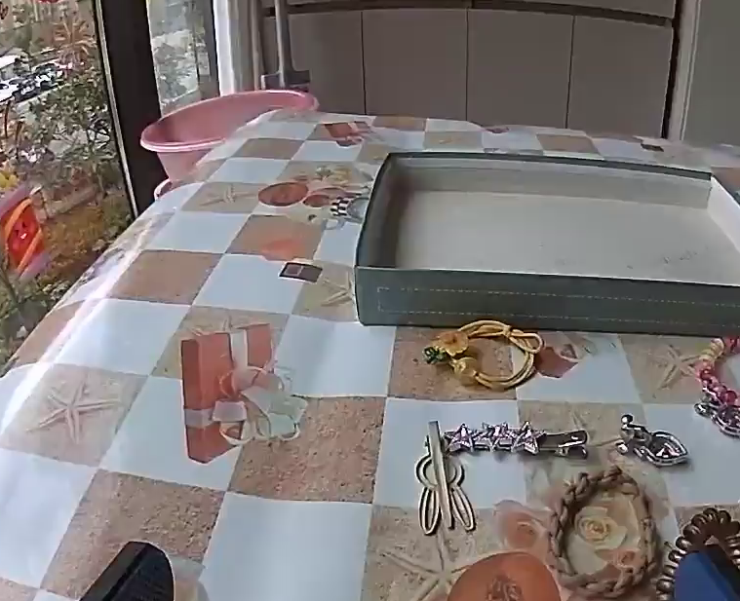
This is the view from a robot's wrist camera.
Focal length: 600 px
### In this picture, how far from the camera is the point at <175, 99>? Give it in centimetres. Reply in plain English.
The point at <175, 99> sits 146.8 centimetres from the camera.

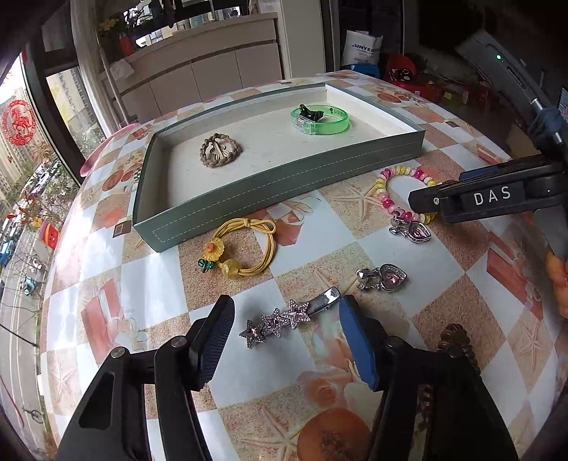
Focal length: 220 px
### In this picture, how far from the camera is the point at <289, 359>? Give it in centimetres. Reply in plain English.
The point at <289, 359> sits 11.0 centimetres from the camera.

